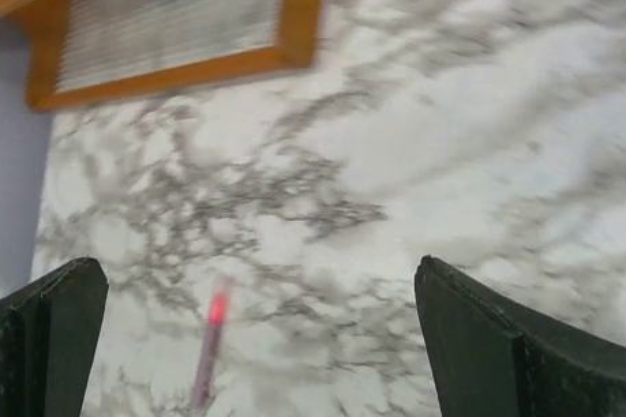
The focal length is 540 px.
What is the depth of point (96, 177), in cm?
64.4
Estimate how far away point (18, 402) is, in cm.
10.0
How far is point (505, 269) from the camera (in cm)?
30.8
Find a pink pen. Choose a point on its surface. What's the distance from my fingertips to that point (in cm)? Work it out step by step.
Where the fingertips would meet: at (257, 273), depth ≈ 14.9 cm
Pink pen: at (217, 308), depth ≈ 45.7 cm
Ahead = object depth - fingertip depth = 45.7 - 14.9 = 30.8 cm
Right of the fingertips ≈ -4.6 cm
Down from the fingertips ≈ 7.1 cm
Distance = √(ahead² + right² + down²) = √(30.8² + (-4.6)² + 7.1²) = 31.9 cm
